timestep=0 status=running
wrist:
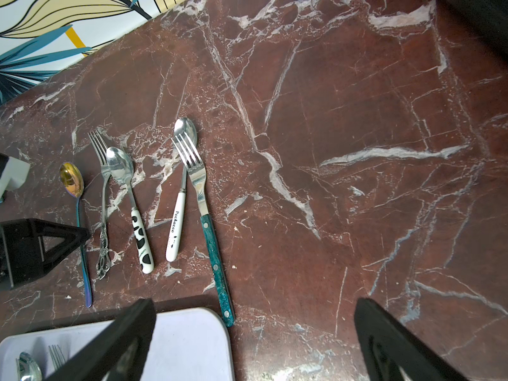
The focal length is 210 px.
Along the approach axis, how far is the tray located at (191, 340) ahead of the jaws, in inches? About 3.2 inches, forward only.
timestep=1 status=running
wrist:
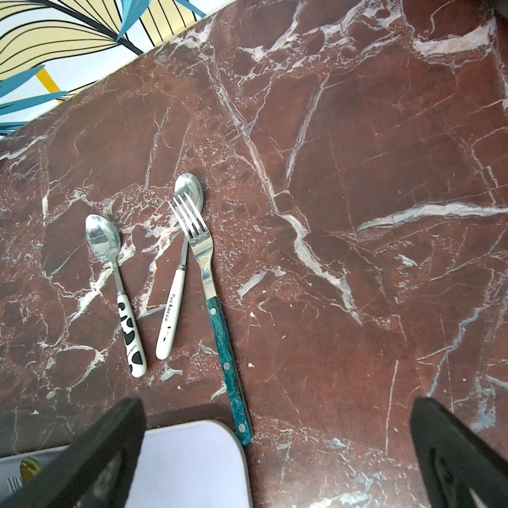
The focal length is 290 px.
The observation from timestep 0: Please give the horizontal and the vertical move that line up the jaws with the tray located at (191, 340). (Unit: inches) The move is 2.8 inches to the left and 6.4 inches down.
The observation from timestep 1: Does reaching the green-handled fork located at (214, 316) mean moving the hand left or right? Hmm, left.
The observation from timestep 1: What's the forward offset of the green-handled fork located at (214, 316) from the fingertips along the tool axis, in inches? The green-handled fork located at (214, 316): 5.7 inches.
